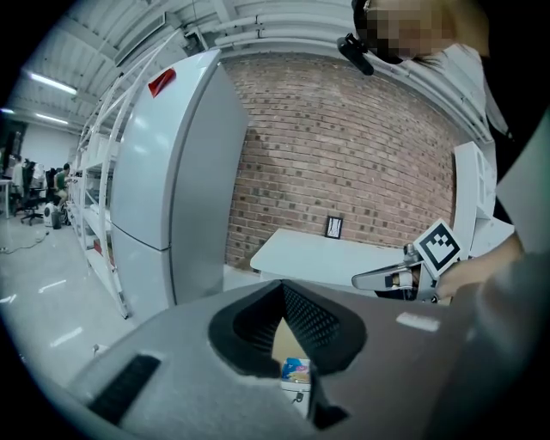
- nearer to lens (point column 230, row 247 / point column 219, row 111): point column 219, row 111
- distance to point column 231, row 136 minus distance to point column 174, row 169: 0.304m
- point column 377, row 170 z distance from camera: 0.796m
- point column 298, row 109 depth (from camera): 0.822m
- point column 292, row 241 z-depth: 0.622m
